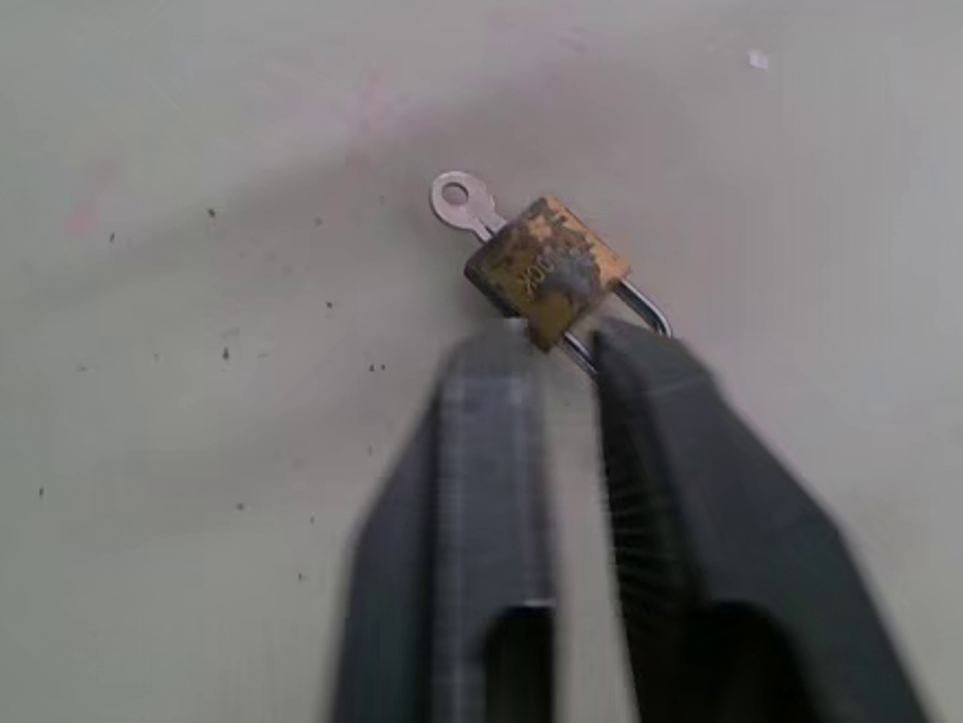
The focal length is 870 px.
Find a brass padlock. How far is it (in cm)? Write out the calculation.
Position in the image: (541, 267)
Edges: (502, 309), (583, 225)
Span in pixels = sqrt((583 - 502)^2 + (309 - 225)^2) = 117 px
Physical span: about 2.3 cm
Distance = focal length * physical span / span in pixels = 870 * 2.3 / 117 = 17.1 cm
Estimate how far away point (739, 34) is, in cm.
20.5
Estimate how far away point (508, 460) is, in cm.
7.2
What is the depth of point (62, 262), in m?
0.153
